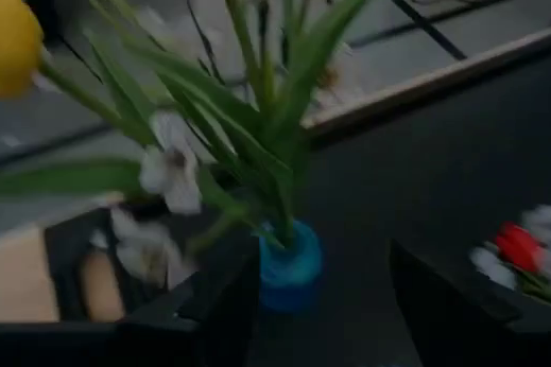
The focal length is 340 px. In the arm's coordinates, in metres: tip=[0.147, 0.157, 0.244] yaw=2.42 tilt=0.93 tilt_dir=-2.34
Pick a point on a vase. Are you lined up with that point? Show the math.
Vase: at (289, 265)
Going straight down, the gripper lands at: (288, 361)
Offset right in the picture ≈ -0.005 m
Offset up in the picture ≈ 0.057 m
Picture right, in the arm's axes = (cos(yaw), sin(yaw)) = (cos(2.42), sin(2.42)) = (-0.751, 0.661)
Picture up, in the arm's axes = (-sin(yaw), cos(yaw)) = (-0.661, -0.751)
Move = offset right · picture right + offset up · picture up = -0.005 · (-0.751, 0.661) + 0.057 · (-0.661, -0.751) = (-0.034, -0.046) m
New position = tip + move = (0.147, 0.157) + (-0.034, -0.046) = (0.113, 0.111) m
Distance to move = √((-0.034)² + (-0.046)²) = 0.057 m
Lined up (within 0.02 m)? 0.057 ≥ 0.02, so no
